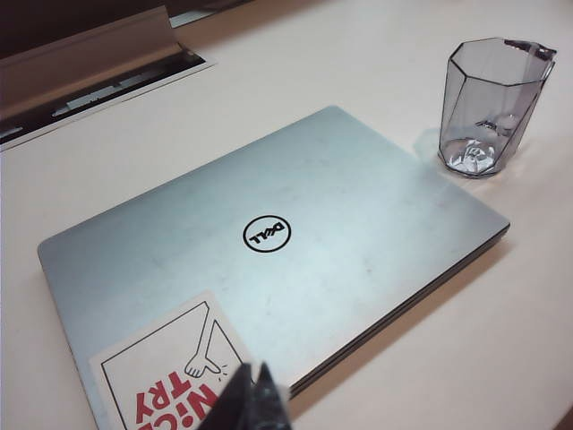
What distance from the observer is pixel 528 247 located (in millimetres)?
332

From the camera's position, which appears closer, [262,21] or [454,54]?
[454,54]

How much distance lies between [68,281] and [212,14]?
552mm

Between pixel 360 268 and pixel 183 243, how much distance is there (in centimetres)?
14.4

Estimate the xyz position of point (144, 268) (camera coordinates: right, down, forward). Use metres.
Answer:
(-0.117, 0.041, 0.320)

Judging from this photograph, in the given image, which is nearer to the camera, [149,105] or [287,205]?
[287,205]

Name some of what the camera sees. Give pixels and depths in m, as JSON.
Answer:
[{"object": "laptop", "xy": [269, 243], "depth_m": 0.328}, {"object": "cup", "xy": [488, 107], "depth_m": 0.330}]

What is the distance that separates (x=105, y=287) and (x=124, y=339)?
0.050 m

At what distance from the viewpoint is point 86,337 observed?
283 mm

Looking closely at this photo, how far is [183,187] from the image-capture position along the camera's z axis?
1.245 feet

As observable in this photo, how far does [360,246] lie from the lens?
1.050ft

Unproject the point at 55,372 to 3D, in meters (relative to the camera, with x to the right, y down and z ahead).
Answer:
(-0.169, 0.111, 0.289)

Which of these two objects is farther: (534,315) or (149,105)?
(149,105)

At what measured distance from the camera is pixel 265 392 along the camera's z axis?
0.087 meters

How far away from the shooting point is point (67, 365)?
29.2cm

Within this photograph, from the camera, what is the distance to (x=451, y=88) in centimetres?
34.7

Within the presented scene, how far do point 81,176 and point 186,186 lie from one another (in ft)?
0.449

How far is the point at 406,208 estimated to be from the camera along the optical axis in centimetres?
34.4
